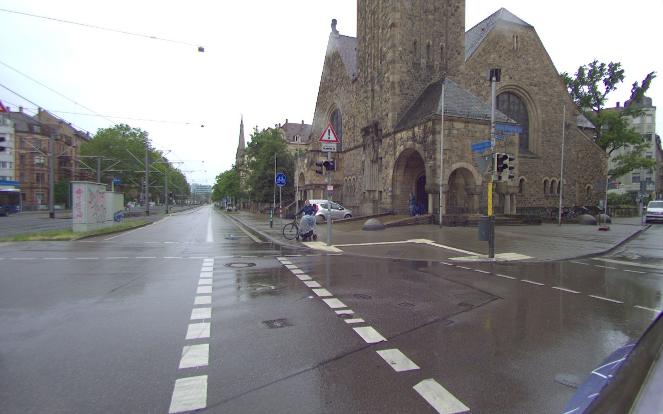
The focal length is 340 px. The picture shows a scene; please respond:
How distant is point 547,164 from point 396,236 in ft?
88.6

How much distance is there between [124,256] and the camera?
360 inches

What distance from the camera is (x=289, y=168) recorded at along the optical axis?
50.9 meters

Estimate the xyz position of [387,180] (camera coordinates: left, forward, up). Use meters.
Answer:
(-4.87, 27.39, 1.72)

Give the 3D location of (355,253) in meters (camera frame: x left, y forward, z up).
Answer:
(-0.95, 11.37, -1.61)

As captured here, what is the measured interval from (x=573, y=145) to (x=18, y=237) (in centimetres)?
4390

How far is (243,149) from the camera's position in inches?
2196

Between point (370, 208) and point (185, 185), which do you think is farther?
point (185, 185)

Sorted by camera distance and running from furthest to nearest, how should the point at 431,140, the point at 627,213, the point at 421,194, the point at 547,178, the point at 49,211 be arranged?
1. the point at 627,213
2. the point at 547,178
3. the point at 49,211
4. the point at 421,194
5. the point at 431,140

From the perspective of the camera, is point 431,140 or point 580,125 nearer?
point 431,140

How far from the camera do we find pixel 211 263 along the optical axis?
8.68 meters

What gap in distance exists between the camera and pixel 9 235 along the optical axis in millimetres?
14275

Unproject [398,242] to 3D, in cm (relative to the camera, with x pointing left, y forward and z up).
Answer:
(-287, 1377, -153)

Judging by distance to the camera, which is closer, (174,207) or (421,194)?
(421,194)

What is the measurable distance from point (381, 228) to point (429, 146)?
22.7 ft

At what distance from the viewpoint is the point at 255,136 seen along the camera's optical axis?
53.6m

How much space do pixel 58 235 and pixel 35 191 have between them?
77723 mm

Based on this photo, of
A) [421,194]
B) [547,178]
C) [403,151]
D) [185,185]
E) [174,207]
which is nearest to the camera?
[403,151]

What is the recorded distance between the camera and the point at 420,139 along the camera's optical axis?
23188 mm

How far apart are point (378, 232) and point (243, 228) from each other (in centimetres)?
936

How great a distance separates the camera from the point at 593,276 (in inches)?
309

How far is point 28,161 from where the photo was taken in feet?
234

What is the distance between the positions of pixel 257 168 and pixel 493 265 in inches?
1749
